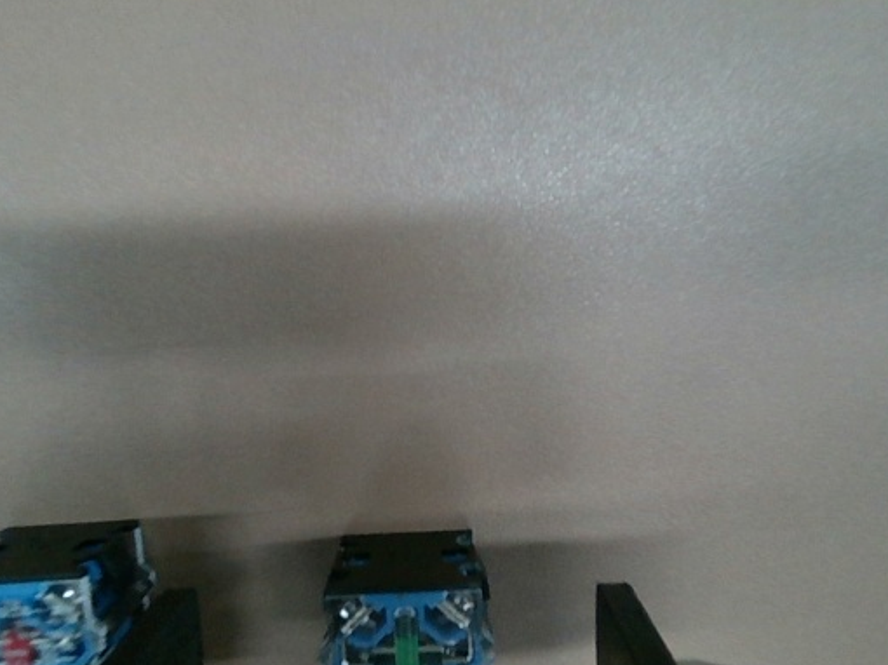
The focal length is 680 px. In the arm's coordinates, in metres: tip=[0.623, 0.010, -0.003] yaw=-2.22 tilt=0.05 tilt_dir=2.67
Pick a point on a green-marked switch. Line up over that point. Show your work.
Green-marked switch: pixel (404, 646)
Spot straight below the gripper: (398, 597)
Error right in the image ≈ 0.003 m
Error up in the image ≈ 0.001 m
Image right, in the arm's axes = (cos(yaw), sin(yaw)) = (cos(-2.22), sin(-2.22)) = (-0.605, -0.797)
Image up, in the arm's axes = (-sin(yaw), cos(yaw)) = (0.797, -0.605)
Move = error right × image right + error up × image up = 0.003 × (-0.605, -0.797) + 0.001 × (0.797, -0.605) = (-0.001, -0.003) m
Target = tip + move = (0.623, 0.010) + (-0.001, -0.003) = (0.622, 0.007) m
Length of the move = √((-0.001)² + (-0.003)²) = 0.003 m
Already lined up (within 0.02 m)? 0.003 < 0.02, so yes
